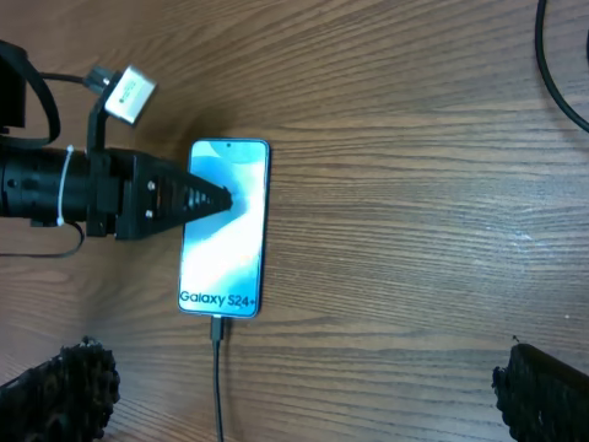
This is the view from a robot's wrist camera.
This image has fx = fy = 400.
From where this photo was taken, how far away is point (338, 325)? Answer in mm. 317
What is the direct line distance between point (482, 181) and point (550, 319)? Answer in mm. 100
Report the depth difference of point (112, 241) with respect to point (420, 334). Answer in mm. 189
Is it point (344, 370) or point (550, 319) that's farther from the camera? point (344, 370)
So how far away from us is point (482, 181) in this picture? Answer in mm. 271
